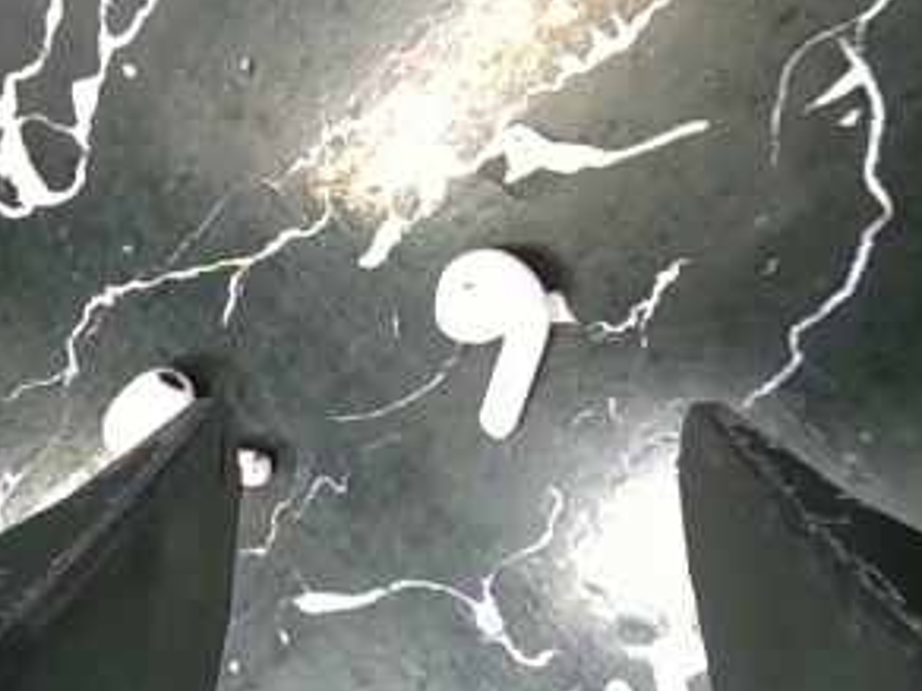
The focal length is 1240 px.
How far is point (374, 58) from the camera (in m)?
0.211
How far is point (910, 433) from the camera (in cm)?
18.6
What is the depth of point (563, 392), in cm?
20.8
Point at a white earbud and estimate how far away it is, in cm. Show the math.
Position in the image: (490, 295)
Edge pixels: (469, 252), (529, 395)
Span in the image = sqrt((529 - 469)^2 + (395 - 252)^2) = 155 px
True span: about 2.6 cm
Depth = focal length * true span / span in the image = 1240 * 2.6 / 155 = 20.8 cm
